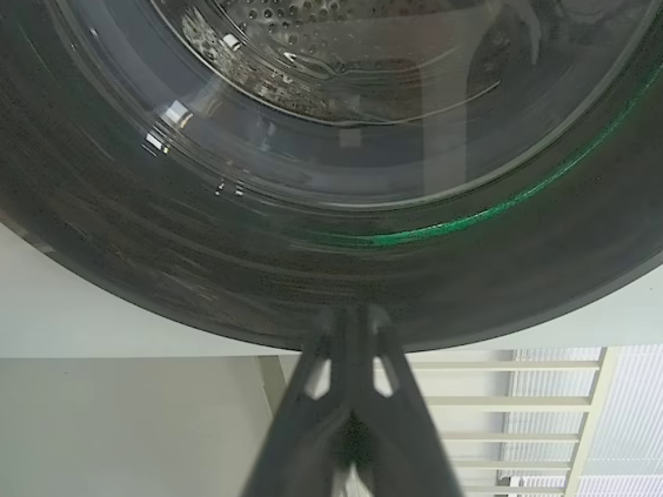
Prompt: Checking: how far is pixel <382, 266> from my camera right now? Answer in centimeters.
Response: 33.6 cm

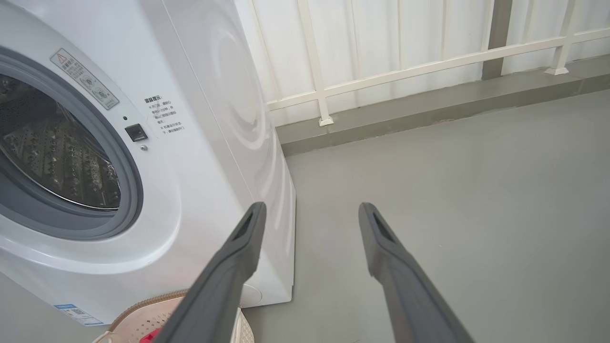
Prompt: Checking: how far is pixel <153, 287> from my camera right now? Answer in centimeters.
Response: 47.4 cm

